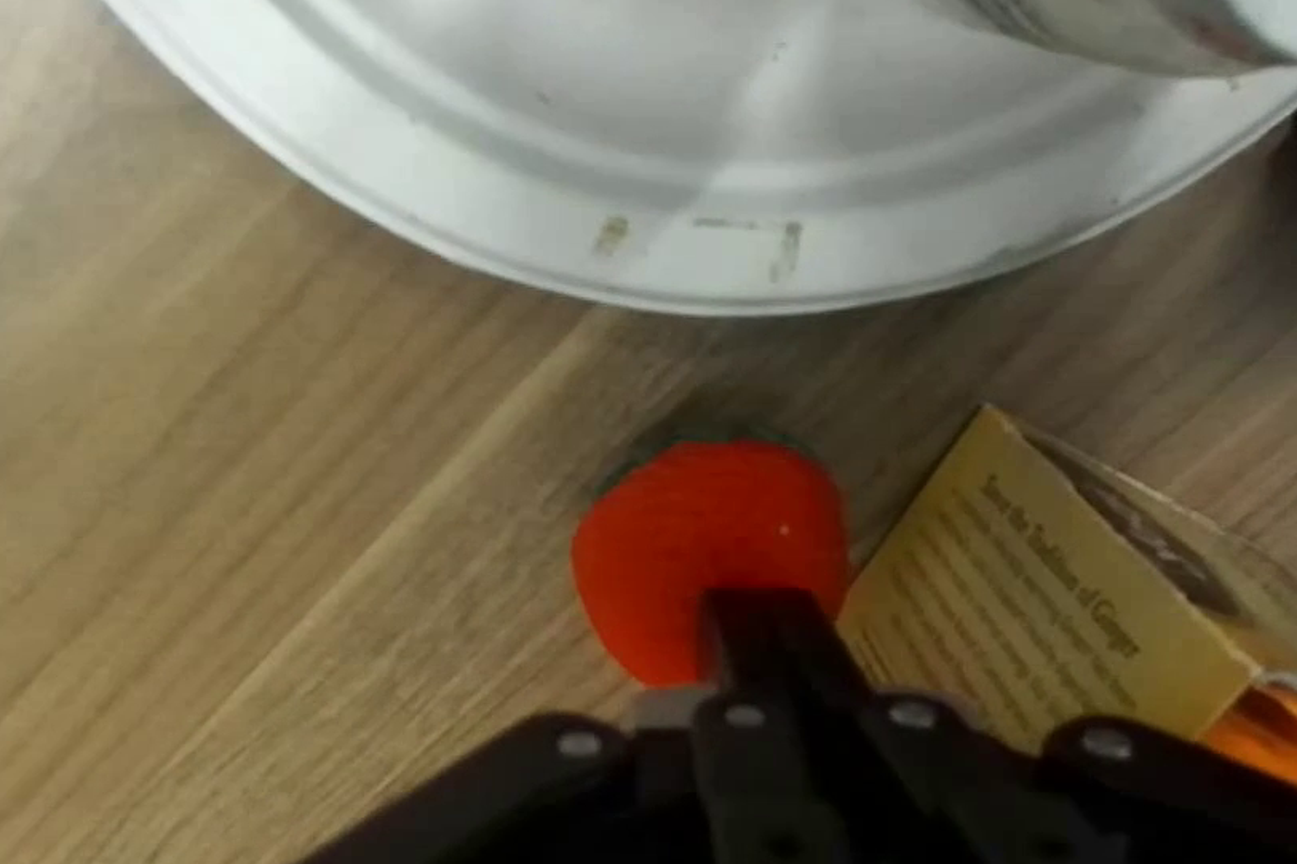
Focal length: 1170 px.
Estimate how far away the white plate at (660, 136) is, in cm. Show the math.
Real size ≈ 14.5 cm
Edge pixels: (188, 82), (1217, 164)
Apparent size = √((1217 - 188)² + (164 - 82)²) = 1032 px
Distance = focal length × real size / apparent size = 1170 × 14.5 / 1032 = 16.4 cm
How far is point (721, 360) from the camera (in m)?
0.201
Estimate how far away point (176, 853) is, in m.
0.246
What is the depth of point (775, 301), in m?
0.175
